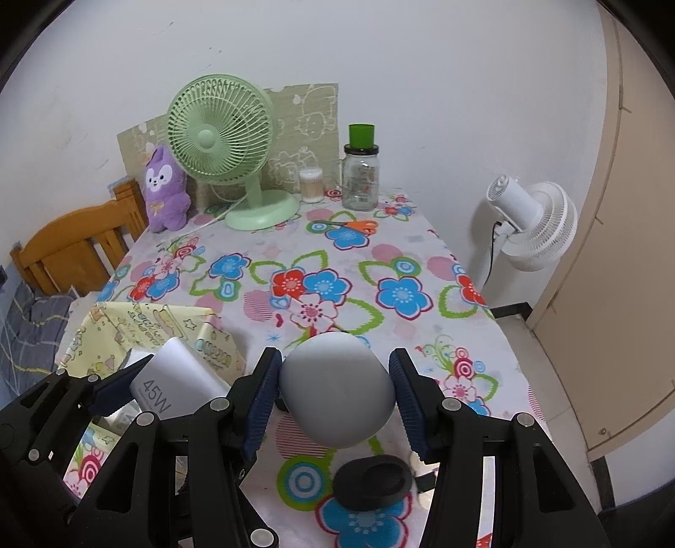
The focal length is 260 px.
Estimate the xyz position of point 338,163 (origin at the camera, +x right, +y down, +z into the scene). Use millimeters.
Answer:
(9, -317, 604)

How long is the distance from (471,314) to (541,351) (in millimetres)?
1181

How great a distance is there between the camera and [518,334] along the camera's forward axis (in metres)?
1.126

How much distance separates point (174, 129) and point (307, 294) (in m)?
0.380

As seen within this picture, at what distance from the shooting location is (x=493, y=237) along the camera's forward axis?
61.8 centimetres

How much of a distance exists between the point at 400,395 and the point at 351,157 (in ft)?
1.596

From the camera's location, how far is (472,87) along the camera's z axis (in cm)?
45.4

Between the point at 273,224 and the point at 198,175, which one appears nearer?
the point at 198,175

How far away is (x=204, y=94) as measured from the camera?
0.286m

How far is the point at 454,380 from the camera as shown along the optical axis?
258mm

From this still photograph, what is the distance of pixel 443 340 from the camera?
0.299 meters

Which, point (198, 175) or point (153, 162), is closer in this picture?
point (198, 175)

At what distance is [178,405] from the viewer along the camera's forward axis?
96mm

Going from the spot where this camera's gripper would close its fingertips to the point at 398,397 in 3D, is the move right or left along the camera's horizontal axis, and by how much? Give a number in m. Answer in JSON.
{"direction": "right", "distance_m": 0.025}

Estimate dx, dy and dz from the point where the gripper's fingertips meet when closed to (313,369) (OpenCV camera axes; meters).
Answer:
(-0.011, -0.001, -0.020)

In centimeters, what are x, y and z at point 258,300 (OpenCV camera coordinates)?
(-10.8, 1.7, 35.6)

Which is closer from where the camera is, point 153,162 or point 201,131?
point 201,131

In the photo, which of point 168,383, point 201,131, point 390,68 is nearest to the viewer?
point 168,383

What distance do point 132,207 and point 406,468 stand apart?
807 millimetres

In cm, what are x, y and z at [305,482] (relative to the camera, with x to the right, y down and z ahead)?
(-2.7, 17.7, 18.7)

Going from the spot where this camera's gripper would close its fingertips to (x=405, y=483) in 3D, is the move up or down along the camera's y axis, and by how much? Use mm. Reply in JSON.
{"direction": "down", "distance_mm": 134}

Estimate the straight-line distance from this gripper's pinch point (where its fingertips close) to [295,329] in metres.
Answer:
0.198

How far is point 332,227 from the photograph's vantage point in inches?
19.55

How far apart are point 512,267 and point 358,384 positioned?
3.763 feet

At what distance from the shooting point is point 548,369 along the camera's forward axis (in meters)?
0.949

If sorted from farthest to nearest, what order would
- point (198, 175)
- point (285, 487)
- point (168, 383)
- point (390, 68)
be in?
point (390, 68) → point (198, 175) → point (285, 487) → point (168, 383)
